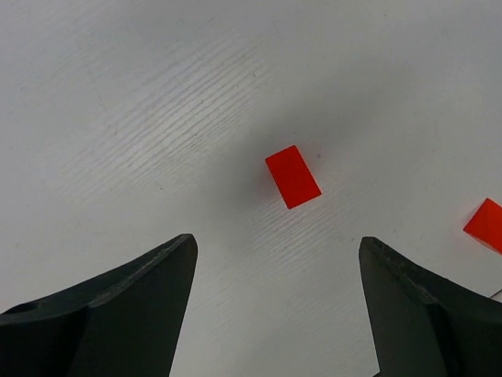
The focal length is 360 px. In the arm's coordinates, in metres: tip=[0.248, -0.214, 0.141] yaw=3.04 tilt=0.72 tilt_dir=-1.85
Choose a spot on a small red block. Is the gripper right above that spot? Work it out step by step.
Small red block: pixel (292, 177)
Going straight down, the gripper lands at: (258, 195)
Gap right in the picture ≈ 0.023 m
Gap up in the picture ≈ 0.015 m
Picture right, in the arm's axes = (cos(yaw), sin(yaw)) = (cos(3.04), sin(3.04)) = (-0.995, 0.101)
Picture up, in the arm's axes = (-sin(yaw), cos(yaw)) = (-0.101, -0.995)
Move = gap right × picture right + gap up × picture up = 0.023 × (-0.995, 0.101) + 0.015 × (-0.101, -0.995) = (-0.024, -0.013) m
New position = tip + move = (0.248, -0.214) + (-0.024, -0.013) = (0.224, -0.227) m
Distance to move = √((-0.024)² + (-0.013)²) = 0.027 m
Lined up (within 0.02 m)? 0.027 ≥ 0.02, so no
